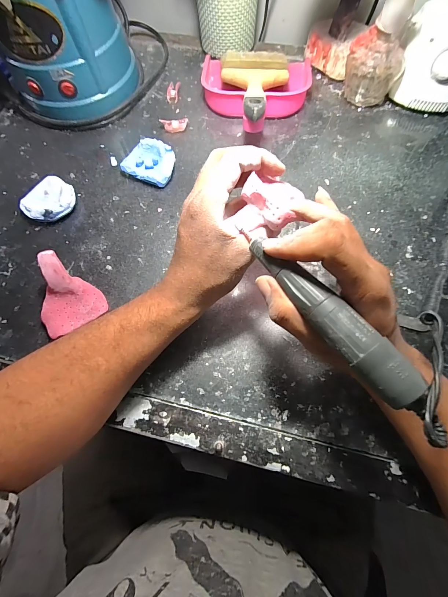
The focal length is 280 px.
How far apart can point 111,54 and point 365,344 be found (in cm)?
46.8

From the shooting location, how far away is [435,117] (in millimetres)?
401

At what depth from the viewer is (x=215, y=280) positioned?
23.1 cm

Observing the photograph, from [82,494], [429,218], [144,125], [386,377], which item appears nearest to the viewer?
[386,377]

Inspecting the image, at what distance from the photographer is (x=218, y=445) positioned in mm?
251

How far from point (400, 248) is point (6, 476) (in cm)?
42.8

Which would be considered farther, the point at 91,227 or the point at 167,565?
the point at 91,227

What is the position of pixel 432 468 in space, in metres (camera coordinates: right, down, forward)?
(0.153, 0.125, 0.205)

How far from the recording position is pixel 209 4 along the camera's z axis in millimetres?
402

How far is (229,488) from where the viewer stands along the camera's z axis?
1.748 ft

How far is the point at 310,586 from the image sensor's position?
268mm

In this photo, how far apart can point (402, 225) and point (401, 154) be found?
4.68 inches

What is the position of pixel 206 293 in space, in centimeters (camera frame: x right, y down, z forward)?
(-1.5, -0.4, 23.7)

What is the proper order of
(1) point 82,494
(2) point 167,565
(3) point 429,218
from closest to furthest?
(2) point 167,565 → (3) point 429,218 → (1) point 82,494

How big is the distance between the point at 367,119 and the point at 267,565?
56.0 centimetres

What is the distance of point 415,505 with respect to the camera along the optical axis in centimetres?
23.3

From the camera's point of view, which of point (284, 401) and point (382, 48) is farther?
point (382, 48)

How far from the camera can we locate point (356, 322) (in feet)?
0.567

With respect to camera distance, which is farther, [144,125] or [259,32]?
[259,32]

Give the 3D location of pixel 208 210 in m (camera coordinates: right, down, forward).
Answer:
(-0.012, -0.067, 0.212)

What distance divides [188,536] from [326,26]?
2.250ft

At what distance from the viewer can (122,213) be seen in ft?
1.158

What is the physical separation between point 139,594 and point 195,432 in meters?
0.111
